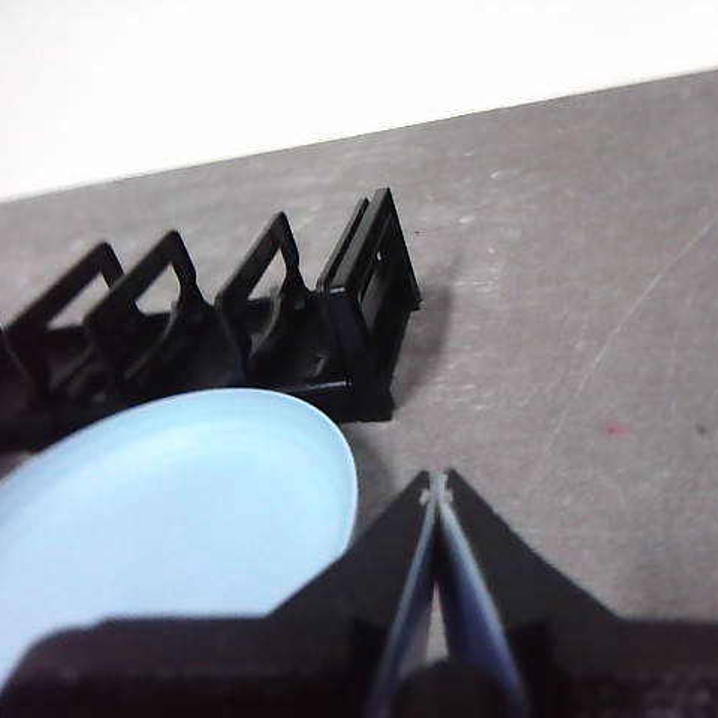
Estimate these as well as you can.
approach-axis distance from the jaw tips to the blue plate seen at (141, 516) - 0.169 m
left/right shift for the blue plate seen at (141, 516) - 0.142 m left
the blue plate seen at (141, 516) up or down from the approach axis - down
